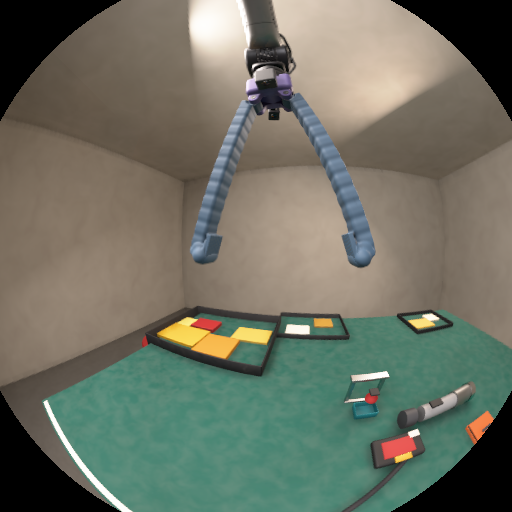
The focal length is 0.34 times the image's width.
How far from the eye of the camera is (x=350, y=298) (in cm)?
247.0

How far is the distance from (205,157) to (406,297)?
402.2 cm

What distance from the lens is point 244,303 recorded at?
9.716ft

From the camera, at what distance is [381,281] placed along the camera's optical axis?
90.92 inches

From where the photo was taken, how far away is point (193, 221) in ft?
10.365

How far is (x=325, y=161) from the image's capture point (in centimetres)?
19.1

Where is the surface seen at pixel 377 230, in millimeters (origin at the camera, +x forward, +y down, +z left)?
(2294, -407, -1939)

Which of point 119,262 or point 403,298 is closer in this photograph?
point 119,262

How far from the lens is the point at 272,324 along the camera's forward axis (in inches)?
40.70

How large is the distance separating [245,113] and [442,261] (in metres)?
3.883

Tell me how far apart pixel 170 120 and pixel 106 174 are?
1147mm

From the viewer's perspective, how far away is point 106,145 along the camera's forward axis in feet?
4.329

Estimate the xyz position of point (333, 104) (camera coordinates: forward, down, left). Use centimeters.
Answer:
(107.5, -141.7, -72.5)

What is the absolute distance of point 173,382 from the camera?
0.469 meters

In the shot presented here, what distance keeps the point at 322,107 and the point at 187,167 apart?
225.3cm

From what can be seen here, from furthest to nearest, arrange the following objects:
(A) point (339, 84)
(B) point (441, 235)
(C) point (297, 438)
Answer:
1. (B) point (441, 235)
2. (A) point (339, 84)
3. (C) point (297, 438)

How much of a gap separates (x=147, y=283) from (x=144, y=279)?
0.305 ft

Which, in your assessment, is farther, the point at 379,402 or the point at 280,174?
the point at 280,174

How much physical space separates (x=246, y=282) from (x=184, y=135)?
2406 millimetres

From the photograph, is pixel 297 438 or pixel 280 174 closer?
pixel 297 438

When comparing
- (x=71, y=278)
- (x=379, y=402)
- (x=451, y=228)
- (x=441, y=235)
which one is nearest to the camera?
(x=379, y=402)

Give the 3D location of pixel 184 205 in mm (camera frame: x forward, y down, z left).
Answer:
(3206, -1016, 1439)

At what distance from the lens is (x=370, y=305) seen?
237.4cm
